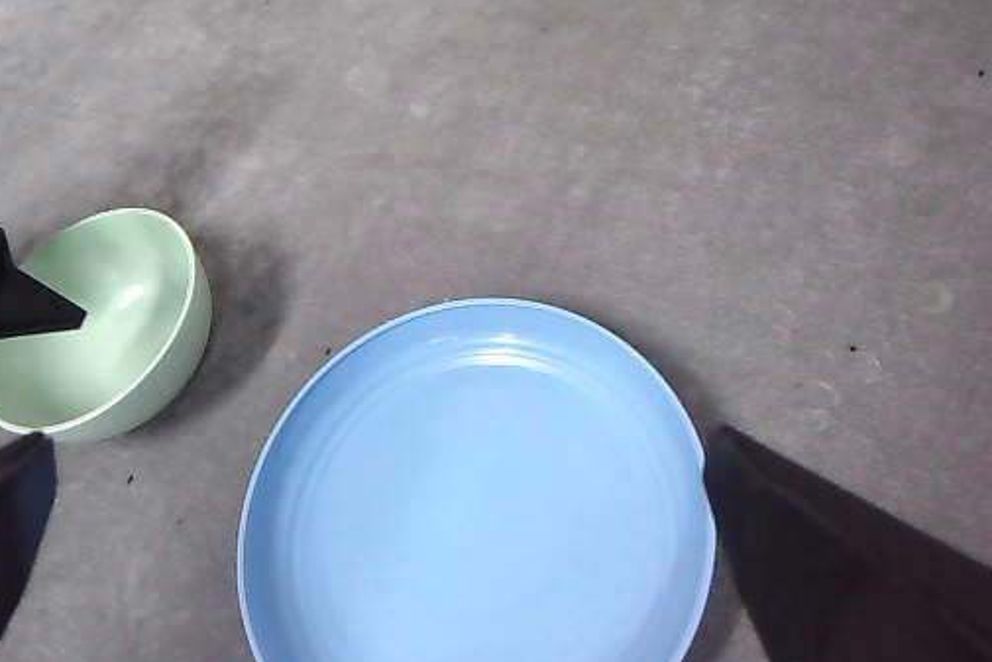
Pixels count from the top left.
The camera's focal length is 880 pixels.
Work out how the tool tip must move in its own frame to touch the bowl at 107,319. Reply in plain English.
It's 163 mm to the left, 162 mm down and 375 mm forward in the gripper's frame.
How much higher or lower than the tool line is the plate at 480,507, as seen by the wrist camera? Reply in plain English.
That's 171 mm down, gripper frame.
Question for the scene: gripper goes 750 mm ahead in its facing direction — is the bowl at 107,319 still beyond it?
no
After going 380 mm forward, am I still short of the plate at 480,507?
no
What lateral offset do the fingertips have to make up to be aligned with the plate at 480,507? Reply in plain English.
43 mm to the right, approximately.
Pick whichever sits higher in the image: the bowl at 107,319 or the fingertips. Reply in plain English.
In the image, the bowl at 107,319 appears higher than the fingertips.
